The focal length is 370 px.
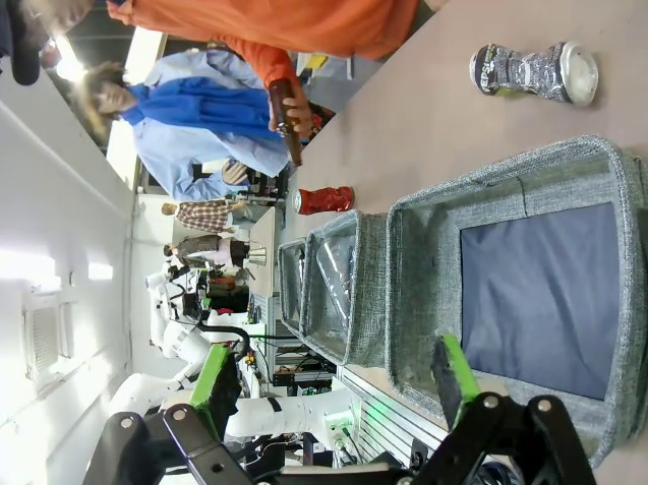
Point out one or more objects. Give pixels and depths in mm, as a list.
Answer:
- basket (537, 294): 299 mm
- crushed can (532, 70): 264 mm

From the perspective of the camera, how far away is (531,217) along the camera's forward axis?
1.015 ft

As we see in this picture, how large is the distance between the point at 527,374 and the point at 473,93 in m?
0.329

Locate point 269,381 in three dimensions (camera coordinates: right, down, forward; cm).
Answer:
(-37.1, 93.9, 234.4)

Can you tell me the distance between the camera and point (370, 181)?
687 millimetres

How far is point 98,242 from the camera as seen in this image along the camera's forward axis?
12.476ft

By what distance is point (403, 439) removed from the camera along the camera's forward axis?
0.745 metres

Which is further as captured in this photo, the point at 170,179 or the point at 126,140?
the point at 126,140

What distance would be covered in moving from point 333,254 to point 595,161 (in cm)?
55.7

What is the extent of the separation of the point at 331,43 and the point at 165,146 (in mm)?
811

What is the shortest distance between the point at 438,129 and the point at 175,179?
44.30 inches

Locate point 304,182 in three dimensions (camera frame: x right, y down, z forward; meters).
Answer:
(-0.061, -0.190, 1.151)

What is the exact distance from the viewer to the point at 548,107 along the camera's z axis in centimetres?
29.6

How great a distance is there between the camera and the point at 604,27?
0.706 ft

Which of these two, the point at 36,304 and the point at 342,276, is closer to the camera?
the point at 342,276

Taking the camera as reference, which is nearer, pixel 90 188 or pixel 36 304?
pixel 36 304

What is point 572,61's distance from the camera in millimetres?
221

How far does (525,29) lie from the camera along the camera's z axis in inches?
12.24
